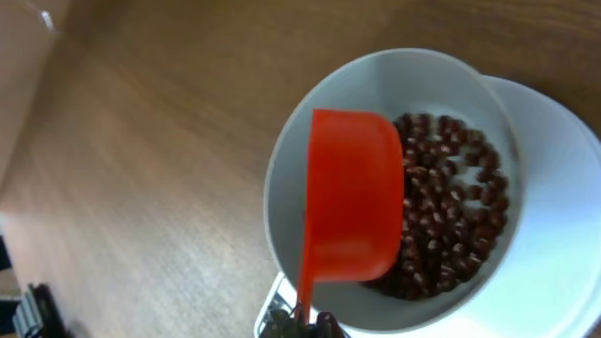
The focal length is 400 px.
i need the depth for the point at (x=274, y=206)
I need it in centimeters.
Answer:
20.5 cm
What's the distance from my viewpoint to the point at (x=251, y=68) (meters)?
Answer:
0.377 m
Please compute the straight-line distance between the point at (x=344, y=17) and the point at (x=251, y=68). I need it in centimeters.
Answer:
10.3 cm
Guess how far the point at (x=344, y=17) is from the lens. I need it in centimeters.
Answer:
31.7 cm
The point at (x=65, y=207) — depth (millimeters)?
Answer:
584 mm
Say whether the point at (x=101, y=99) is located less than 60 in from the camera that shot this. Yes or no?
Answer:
Yes
